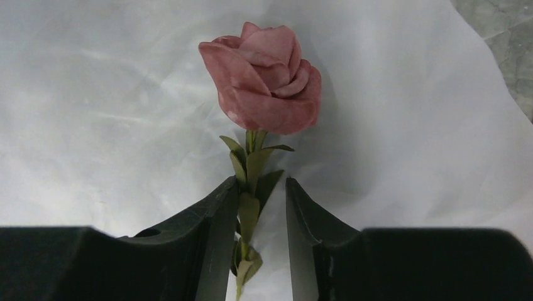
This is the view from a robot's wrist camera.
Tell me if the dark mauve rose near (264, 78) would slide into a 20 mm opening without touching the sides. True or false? false
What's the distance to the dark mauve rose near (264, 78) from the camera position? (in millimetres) Depth: 102 mm.
